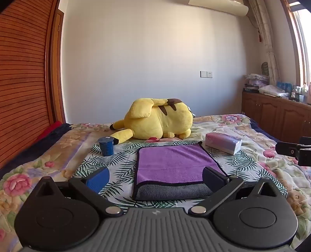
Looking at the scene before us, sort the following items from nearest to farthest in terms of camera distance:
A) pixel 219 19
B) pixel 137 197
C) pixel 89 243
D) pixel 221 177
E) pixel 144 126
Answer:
1. pixel 89 243
2. pixel 221 177
3. pixel 137 197
4. pixel 144 126
5. pixel 219 19

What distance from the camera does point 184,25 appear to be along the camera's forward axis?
4.559 ft

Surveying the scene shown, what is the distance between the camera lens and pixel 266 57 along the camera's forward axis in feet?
4.111

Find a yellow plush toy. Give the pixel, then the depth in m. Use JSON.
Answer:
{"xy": [155, 120], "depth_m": 0.736}

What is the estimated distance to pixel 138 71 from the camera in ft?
5.131

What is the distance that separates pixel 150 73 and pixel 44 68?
1.185 m

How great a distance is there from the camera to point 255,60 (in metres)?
1.534

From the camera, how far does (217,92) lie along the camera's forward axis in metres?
1.696

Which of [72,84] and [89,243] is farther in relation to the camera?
[72,84]

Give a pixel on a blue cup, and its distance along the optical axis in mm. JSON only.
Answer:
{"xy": [106, 146], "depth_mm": 529}

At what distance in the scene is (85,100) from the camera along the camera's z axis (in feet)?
5.332

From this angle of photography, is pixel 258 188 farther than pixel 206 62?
No

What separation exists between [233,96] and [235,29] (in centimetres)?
100.7

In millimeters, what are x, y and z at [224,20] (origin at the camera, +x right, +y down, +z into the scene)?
(919, -1552, 1351)

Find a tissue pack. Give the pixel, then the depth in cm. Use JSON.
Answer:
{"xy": [223, 143], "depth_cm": 54.5}

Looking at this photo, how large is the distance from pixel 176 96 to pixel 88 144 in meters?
1.286

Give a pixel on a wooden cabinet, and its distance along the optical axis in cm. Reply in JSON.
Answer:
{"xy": [272, 114], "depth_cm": 116.4}

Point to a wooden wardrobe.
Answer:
[23,77]

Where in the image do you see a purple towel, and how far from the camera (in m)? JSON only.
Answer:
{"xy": [175, 165], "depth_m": 0.473}

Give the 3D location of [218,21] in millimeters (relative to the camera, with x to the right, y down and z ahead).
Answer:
(827, -1518, 1358)

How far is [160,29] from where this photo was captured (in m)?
1.397

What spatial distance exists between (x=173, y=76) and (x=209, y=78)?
475mm

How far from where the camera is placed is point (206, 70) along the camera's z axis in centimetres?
159.7
